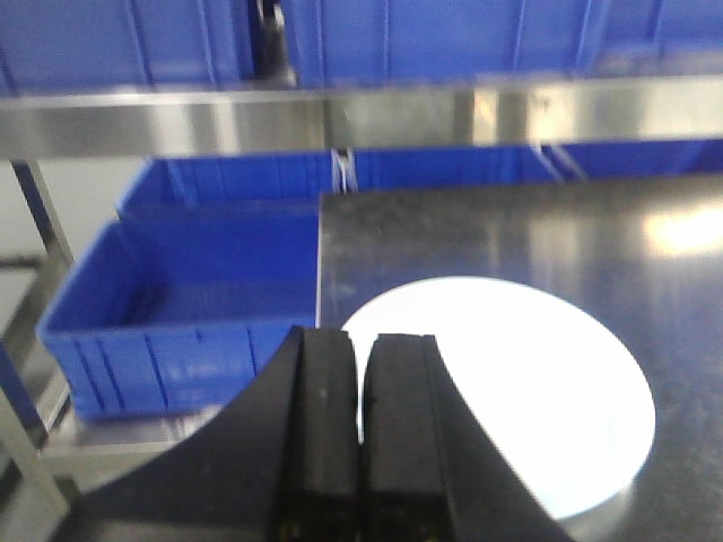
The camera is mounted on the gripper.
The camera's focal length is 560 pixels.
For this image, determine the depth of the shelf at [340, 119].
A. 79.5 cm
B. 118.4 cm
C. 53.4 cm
C. 53.4 cm
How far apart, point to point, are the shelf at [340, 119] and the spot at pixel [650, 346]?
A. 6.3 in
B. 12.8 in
B. 12.8 in
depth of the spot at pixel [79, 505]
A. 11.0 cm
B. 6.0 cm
B. 6.0 cm
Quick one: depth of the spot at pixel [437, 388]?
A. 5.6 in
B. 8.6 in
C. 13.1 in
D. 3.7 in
D. 3.7 in
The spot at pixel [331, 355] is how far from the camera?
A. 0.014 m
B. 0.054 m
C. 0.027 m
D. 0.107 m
D. 0.107 m
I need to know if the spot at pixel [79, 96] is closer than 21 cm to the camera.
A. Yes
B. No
B. No
